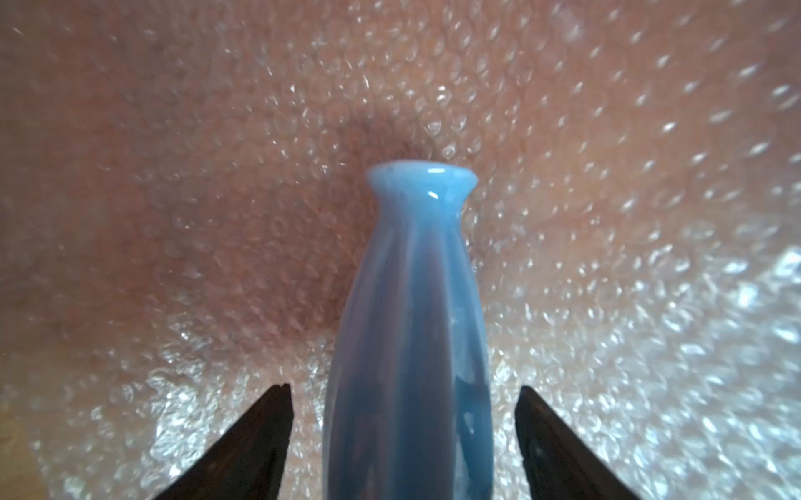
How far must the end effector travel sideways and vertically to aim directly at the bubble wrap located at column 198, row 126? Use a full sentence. To center the bubble wrap on the tool axis, the gripper moves 3.2 inches left and 3.0 inches up.
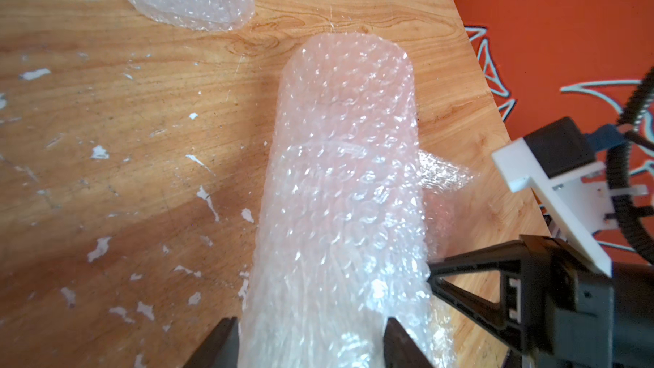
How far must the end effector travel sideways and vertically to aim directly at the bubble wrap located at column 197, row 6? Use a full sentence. To center the bubble wrap located at column 197, row 6 on the tool axis, the gripper moves 3.0 inches left and 4.7 inches up.
